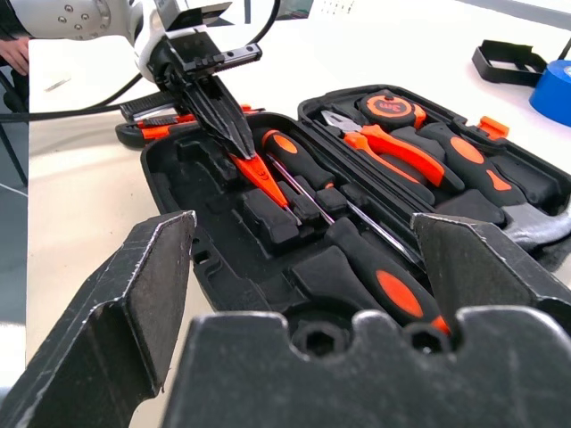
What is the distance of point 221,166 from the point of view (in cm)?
27.8

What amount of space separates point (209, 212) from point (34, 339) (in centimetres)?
12.4

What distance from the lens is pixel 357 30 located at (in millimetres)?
655

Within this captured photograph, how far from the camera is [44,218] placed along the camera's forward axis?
0.254 metres

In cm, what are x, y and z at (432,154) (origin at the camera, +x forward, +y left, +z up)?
(29.5, -12.5, 4.7)

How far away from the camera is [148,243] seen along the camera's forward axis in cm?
7.1

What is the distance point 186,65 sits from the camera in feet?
0.813

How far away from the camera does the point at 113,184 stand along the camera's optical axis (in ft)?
0.938

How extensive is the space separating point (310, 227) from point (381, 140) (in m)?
0.120

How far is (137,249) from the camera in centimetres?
7.0

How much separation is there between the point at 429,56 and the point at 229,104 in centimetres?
44.0

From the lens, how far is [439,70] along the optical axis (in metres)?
0.527

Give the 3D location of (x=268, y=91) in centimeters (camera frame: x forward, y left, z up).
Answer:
(43.4, 1.8, 14.7)

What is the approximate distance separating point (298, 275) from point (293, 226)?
4.1 cm

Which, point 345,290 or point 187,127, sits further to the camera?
point 187,127

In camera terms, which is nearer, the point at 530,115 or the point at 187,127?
the point at 187,127
